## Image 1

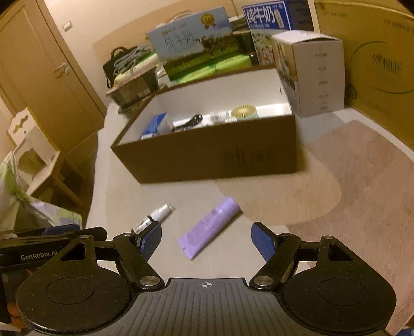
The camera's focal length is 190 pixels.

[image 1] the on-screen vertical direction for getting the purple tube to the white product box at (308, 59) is up
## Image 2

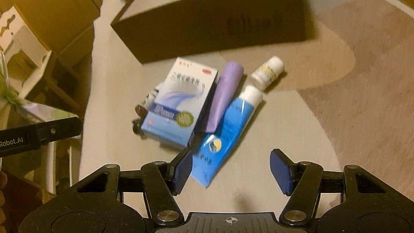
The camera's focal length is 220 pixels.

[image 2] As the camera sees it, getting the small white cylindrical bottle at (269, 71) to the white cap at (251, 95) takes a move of 2.6 centimetres to the left, 3.2 centimetres down and 1.3 centimetres back.
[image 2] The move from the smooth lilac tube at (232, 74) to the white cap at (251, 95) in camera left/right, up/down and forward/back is 2.5 centimetres to the right, 3.0 centimetres down and 2.8 centimetres back.
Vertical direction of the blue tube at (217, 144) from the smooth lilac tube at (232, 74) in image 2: down
